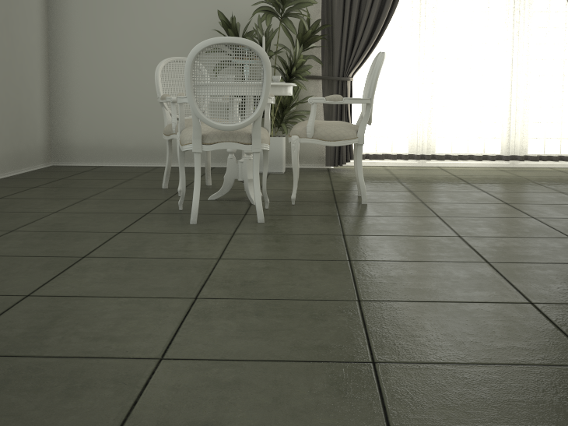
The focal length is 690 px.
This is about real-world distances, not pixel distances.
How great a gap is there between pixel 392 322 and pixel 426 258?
96 centimetres

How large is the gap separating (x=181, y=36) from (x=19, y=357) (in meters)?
5.64

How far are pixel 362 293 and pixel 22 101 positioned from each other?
200 inches

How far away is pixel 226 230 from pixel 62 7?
4.50 metres

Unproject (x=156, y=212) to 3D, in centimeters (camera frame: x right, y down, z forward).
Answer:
(-81, -1, 438)

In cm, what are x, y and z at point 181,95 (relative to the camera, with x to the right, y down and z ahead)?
(-60, -69, 403)

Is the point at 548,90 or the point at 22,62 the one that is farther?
the point at 548,90

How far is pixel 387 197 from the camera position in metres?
5.09

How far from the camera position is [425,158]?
7158 mm

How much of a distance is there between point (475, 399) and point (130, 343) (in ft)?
3.25

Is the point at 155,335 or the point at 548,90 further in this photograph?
the point at 548,90

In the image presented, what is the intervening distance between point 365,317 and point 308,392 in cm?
62

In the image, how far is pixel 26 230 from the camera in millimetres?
3775

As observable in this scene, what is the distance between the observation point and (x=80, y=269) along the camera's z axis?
293 cm

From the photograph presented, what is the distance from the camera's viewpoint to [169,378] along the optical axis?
1.81 metres

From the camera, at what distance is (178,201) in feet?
15.9

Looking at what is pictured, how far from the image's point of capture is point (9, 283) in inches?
107

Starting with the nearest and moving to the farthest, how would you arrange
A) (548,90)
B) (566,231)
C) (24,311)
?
(24,311)
(566,231)
(548,90)

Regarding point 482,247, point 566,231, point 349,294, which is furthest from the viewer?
point 566,231

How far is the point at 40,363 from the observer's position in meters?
1.91

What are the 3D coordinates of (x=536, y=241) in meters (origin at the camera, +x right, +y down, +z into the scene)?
(1.30, 0.14, 3.55)

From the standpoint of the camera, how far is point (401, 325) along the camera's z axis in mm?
2227

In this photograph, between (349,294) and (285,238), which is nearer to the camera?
(349,294)
